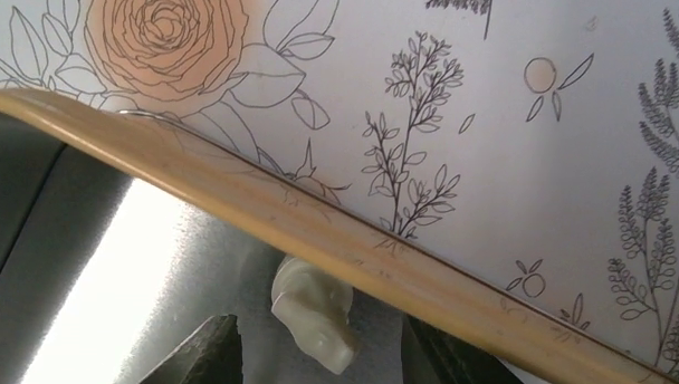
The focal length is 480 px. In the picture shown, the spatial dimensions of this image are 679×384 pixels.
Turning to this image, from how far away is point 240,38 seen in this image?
113 millimetres

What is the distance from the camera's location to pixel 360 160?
4.63 inches

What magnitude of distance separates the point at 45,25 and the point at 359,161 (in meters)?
0.083

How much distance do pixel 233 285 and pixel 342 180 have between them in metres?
0.036

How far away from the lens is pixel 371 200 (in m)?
0.119

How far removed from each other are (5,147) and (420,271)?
0.087m

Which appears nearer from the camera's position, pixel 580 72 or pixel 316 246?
pixel 316 246

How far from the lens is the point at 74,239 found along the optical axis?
0.363ft

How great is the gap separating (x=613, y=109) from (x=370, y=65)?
6.1cm

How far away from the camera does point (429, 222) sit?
12.0cm

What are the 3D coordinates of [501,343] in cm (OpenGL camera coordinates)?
(2.1, -2.0, -6.4)

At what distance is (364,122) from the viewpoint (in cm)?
11.7

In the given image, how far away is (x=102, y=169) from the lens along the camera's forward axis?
11.0 cm

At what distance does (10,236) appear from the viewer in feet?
0.351

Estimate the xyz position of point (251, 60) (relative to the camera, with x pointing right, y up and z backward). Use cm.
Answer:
(-2.1, 3.2, -11.4)

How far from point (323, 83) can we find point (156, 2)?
0.044 metres

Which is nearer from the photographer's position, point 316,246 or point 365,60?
point 316,246

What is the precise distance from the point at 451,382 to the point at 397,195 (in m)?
0.053

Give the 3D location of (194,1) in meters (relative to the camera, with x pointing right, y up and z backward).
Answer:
(-0.035, 0.046, -0.112)

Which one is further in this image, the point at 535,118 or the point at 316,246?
the point at 535,118

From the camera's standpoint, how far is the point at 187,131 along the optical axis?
4.47 inches
